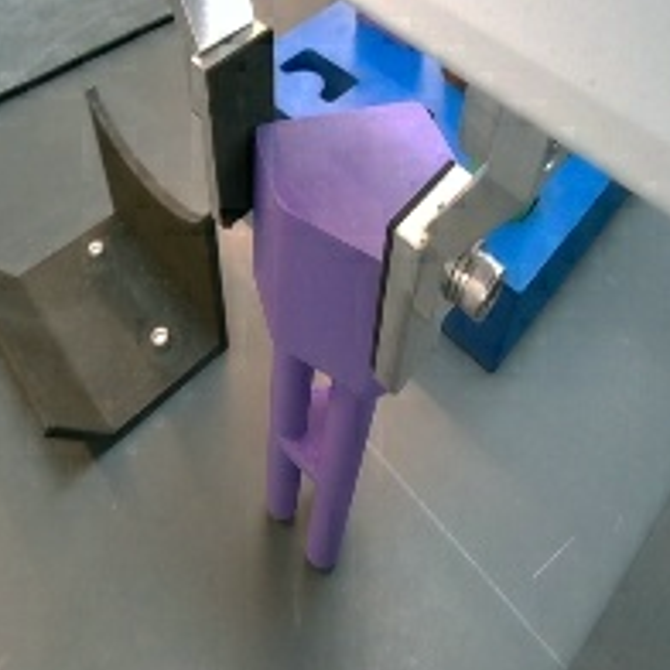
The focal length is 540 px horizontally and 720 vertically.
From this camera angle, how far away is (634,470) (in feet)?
0.939

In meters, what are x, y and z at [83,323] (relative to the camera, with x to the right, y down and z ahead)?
(-0.149, -0.005, 0.305)

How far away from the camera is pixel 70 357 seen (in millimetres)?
291

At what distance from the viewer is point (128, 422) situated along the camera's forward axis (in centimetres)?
27.3

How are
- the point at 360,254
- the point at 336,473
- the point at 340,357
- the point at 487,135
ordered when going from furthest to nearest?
the point at 336,473 > the point at 340,357 > the point at 360,254 > the point at 487,135

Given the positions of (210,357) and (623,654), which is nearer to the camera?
(623,654)

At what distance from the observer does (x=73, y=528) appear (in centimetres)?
24.7

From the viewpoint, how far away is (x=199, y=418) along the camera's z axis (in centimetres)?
28.5

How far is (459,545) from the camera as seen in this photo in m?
0.258

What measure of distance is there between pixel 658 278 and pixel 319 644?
0.283 meters

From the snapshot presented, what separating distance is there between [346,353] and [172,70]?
0.383m

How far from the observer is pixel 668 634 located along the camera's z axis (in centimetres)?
21.6

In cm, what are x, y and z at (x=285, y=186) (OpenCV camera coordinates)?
(-1.3, -3.0, 14.3)

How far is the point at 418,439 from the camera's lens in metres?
0.287

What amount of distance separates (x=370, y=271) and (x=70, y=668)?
18.9 centimetres

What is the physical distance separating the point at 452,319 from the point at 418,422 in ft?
0.176

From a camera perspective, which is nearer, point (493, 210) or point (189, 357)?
point (493, 210)

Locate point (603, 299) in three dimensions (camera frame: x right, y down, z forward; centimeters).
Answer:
(16.8, -1.6, 34.9)

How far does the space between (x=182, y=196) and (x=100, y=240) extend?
2.57 inches

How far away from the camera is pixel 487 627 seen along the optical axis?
0.785ft

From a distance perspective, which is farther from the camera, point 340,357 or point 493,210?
point 340,357

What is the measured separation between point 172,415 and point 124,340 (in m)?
0.048

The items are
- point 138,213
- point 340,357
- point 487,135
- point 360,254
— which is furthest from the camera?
point 138,213
